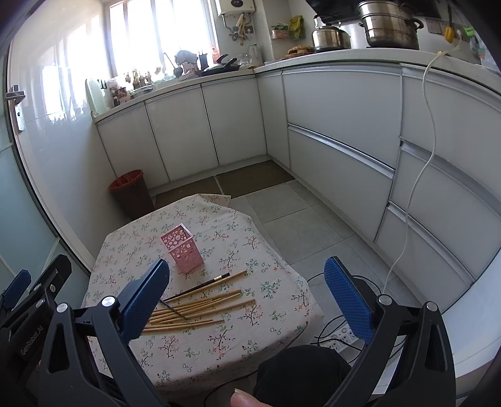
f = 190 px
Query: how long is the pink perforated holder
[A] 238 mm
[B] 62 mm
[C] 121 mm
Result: C
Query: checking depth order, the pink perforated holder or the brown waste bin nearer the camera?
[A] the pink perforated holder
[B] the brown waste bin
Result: A
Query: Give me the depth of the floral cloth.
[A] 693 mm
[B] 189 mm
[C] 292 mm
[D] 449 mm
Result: C
